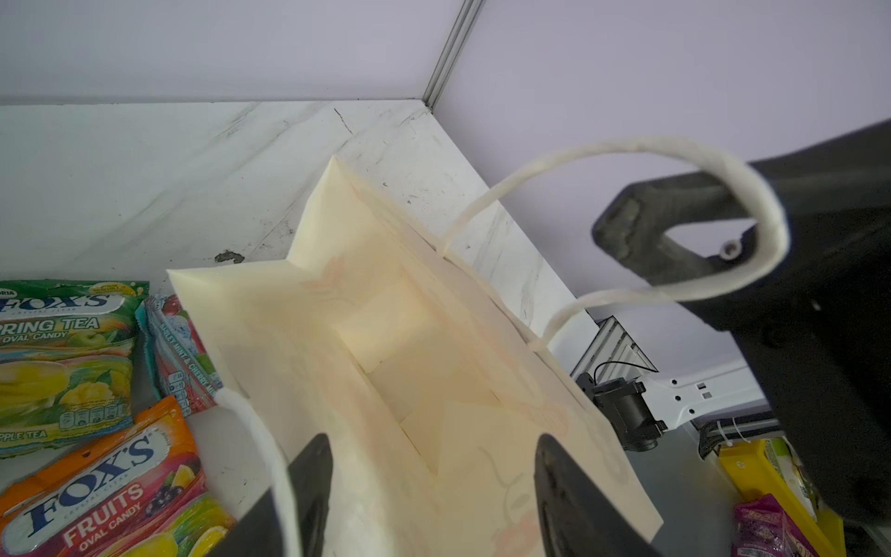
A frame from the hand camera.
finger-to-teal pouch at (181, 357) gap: 33.6 cm
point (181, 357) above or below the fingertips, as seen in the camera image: above
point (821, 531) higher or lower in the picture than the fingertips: lower
